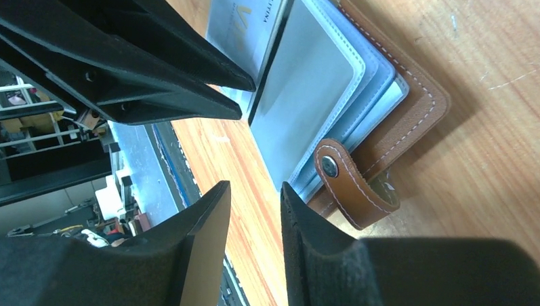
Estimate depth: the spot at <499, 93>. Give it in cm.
~8.6 cm

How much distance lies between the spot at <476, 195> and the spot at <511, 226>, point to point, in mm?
~13 mm

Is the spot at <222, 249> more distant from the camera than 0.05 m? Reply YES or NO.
YES

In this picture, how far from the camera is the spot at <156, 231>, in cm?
~8.4 cm

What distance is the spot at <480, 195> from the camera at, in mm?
~98 mm

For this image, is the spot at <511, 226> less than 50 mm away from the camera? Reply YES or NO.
NO

